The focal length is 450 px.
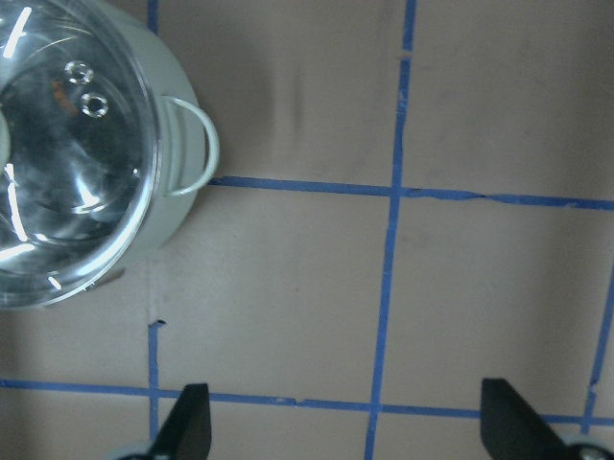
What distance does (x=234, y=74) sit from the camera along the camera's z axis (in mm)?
428

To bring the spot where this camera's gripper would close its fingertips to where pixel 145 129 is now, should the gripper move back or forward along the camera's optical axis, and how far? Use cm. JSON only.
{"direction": "forward", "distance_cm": 15.1}

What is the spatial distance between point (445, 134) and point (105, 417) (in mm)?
477

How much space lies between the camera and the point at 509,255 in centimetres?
45.7

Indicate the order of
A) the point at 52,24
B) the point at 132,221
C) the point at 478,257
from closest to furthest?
the point at 132,221, the point at 52,24, the point at 478,257

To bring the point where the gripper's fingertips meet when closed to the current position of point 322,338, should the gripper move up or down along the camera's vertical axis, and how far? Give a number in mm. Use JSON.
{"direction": "down", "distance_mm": 59}

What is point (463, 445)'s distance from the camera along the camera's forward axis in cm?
49.8

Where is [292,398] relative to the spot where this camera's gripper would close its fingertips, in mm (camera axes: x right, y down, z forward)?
(-30, 128, 331)

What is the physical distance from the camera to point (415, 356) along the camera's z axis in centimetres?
47.9

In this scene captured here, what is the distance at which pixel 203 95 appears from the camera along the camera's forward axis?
0.432m

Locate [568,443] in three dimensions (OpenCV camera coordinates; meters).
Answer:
(0.290, 0.239, 0.496)

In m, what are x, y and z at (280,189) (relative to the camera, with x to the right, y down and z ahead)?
(-0.029, -0.041, 0.448)

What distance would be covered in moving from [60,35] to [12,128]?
0.313 ft

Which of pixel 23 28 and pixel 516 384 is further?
pixel 516 384

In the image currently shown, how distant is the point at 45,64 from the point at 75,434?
397 mm

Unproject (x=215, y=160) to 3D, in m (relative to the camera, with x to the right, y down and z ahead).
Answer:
(-0.068, -0.050, 0.323)

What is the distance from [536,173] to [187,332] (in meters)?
0.394

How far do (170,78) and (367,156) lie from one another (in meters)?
0.196

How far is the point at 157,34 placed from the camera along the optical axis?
423 millimetres

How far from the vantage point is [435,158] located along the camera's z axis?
0.440m

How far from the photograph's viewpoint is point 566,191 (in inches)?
17.46

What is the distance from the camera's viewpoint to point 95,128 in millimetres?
399

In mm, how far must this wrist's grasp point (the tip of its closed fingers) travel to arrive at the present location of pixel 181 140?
236

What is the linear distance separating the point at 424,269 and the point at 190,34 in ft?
1.069

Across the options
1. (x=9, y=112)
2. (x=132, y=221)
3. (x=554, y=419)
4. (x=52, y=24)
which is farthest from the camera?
(x=554, y=419)

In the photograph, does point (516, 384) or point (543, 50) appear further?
point (516, 384)
